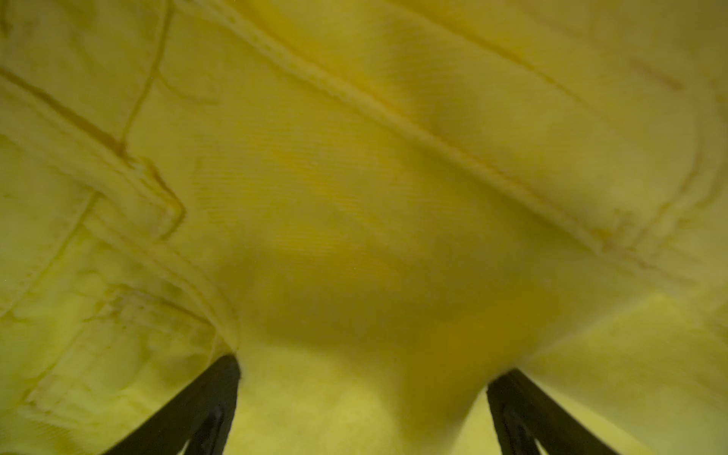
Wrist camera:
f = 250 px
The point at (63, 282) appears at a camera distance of 3 inches.
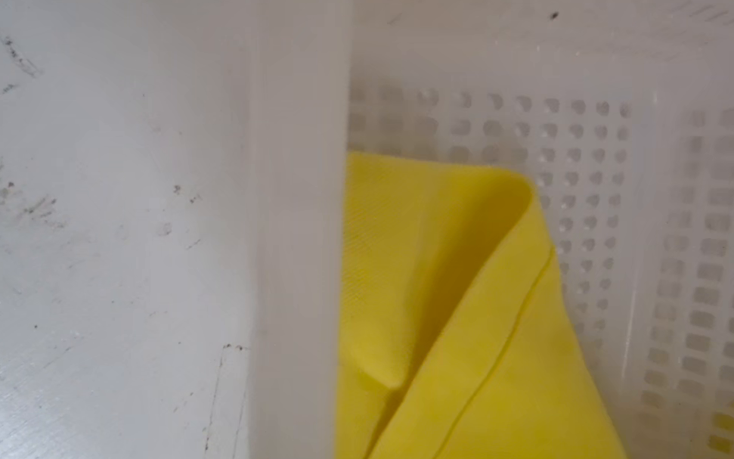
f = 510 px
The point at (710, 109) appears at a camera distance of 10 inches.
